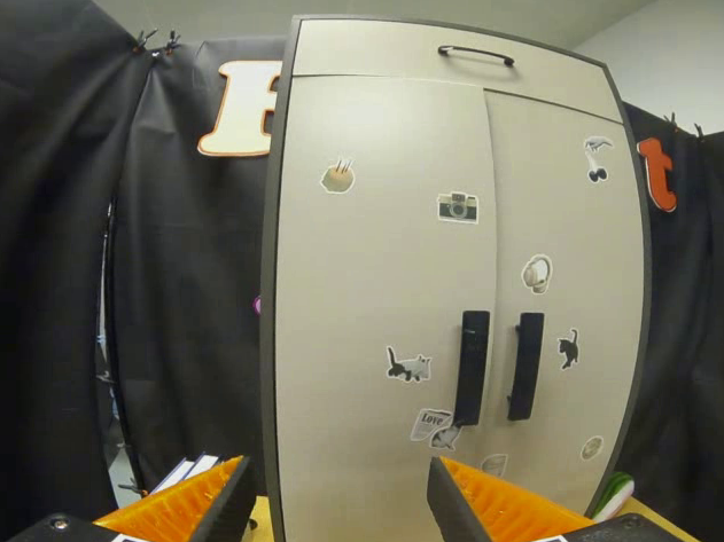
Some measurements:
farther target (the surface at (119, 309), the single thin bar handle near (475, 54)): The surface at (119, 309)
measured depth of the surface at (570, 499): 14 inches
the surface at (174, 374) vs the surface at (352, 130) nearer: The surface at (352, 130)
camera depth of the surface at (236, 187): 28 inches
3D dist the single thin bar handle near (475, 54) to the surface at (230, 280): 26 inches
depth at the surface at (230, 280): 29 inches
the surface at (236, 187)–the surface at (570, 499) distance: 35 inches
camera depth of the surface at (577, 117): 16 inches
